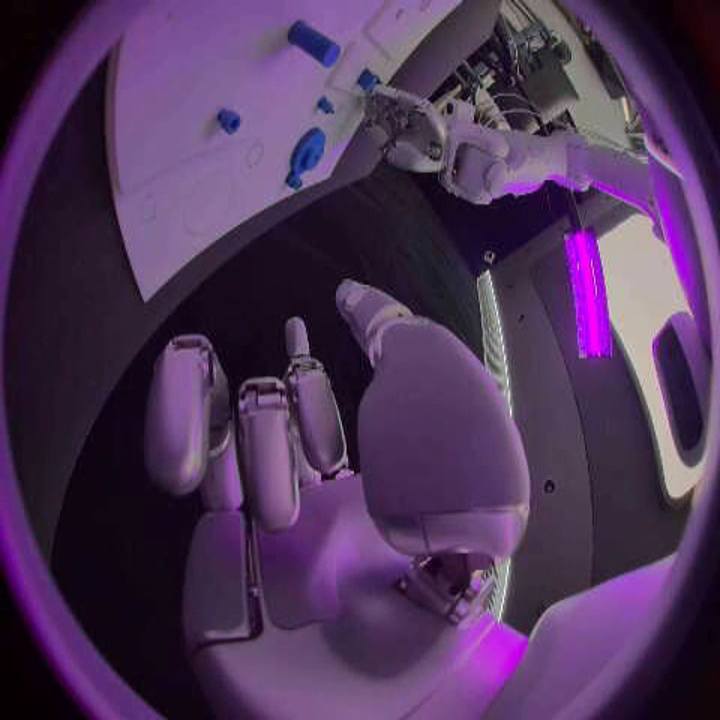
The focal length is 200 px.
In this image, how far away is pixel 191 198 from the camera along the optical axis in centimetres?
12.1

